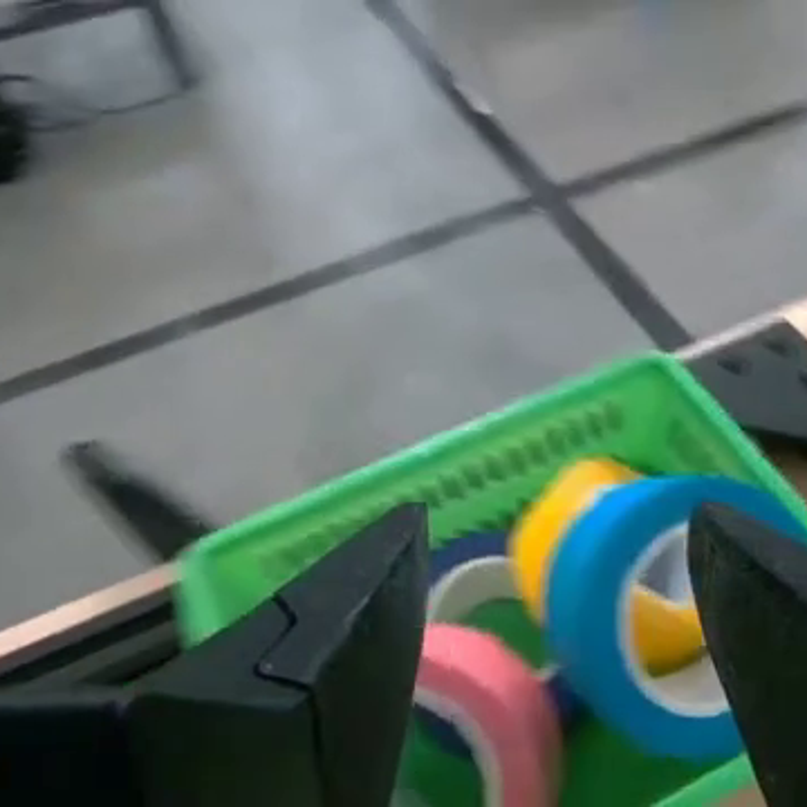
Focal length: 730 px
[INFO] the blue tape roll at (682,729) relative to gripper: 1.2 in to the right, 2.6 in down and 1.1 in forward
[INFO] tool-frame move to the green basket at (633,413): 1.3 in to the right, 1.2 in down and 4.9 in forward
